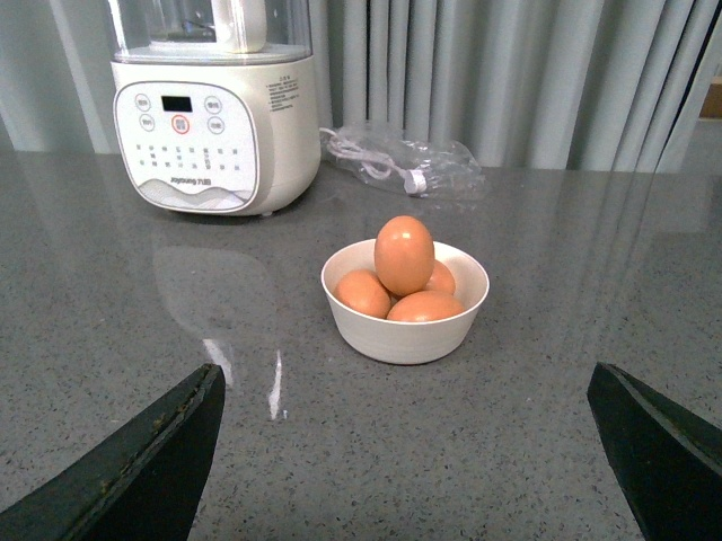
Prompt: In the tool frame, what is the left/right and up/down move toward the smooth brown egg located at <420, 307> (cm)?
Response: 3.0 to the right and 9.6 down

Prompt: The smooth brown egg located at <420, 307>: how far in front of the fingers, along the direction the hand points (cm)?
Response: 17.0

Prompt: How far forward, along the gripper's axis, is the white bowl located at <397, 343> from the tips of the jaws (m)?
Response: 0.151

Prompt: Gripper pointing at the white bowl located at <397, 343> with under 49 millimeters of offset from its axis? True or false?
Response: false

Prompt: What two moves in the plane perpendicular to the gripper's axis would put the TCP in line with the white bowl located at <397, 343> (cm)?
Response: 1.4 to the right and 11.1 down

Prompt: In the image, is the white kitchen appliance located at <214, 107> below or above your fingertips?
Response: above

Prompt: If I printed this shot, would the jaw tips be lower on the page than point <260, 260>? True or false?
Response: true

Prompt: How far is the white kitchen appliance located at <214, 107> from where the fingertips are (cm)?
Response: 40.1

